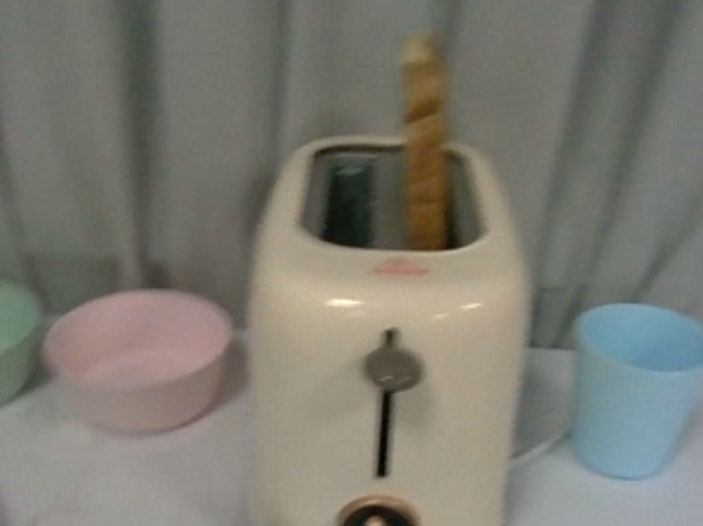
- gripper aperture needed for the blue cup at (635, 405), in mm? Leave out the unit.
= 64
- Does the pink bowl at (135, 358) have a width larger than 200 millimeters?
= No
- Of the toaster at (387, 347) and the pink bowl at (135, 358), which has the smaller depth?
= toaster
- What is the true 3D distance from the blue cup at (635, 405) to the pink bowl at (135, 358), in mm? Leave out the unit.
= 320
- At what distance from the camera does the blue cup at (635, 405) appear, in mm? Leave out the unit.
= 460
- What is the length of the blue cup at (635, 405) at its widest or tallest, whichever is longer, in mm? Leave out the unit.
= 100
